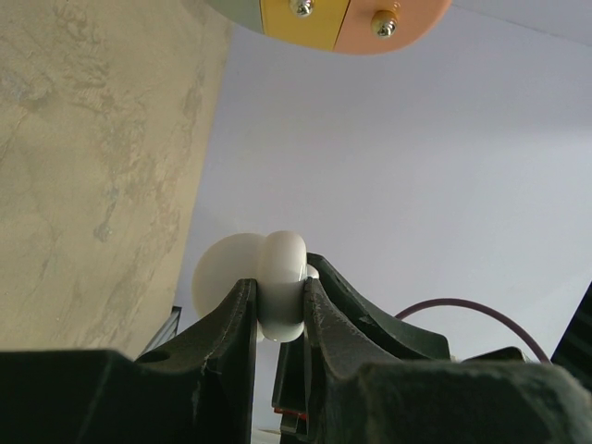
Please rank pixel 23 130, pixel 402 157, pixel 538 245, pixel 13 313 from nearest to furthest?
1. pixel 23 130
2. pixel 13 313
3. pixel 402 157
4. pixel 538 245

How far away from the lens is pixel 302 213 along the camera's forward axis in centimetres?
74.2

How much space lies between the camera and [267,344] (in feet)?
2.680

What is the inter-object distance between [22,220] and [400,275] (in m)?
0.697

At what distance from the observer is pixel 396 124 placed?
2.365 feet

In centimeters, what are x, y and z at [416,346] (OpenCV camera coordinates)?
(6.8, 7.1, 21.0)

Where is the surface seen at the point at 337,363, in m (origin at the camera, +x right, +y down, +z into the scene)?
(0.007, 0.026, 0.067)

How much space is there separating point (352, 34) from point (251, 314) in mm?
326

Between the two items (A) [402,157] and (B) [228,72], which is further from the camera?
(A) [402,157]

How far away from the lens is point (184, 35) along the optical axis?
1.398ft

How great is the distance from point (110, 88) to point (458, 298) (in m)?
0.786

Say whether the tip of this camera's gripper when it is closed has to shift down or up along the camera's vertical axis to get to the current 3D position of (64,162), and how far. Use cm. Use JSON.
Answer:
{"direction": "up", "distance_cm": 7.1}

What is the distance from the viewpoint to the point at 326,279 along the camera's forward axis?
0.170 metres

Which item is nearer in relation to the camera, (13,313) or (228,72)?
(13,313)

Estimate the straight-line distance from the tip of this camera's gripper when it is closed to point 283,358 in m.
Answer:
0.066

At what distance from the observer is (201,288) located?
163mm

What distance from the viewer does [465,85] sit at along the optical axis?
71.8 cm

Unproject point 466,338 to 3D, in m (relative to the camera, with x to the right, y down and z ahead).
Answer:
(0.391, 0.266, 0.841)

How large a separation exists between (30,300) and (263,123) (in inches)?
20.57

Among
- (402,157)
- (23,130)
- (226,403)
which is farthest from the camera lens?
(402,157)

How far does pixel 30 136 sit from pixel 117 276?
0.750 ft

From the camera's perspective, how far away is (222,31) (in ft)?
1.917

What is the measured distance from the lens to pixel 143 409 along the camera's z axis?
4.4 cm

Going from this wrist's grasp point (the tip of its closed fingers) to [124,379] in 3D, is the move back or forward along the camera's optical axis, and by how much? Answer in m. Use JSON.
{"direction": "back", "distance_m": 0.109}

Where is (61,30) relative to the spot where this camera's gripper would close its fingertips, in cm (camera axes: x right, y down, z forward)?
(-14.3, -14.7, 7.6)

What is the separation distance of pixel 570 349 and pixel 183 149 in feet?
8.431

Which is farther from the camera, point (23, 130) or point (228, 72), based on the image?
point (228, 72)
